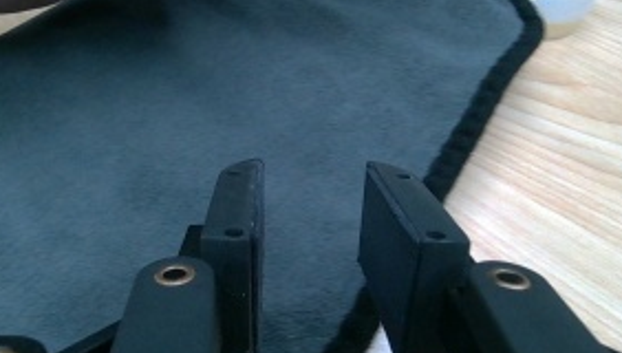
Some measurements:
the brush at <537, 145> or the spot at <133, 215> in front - not found
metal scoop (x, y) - can't see any metal scoop
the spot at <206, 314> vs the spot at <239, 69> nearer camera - the spot at <206, 314>
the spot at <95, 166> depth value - 16.3 cm
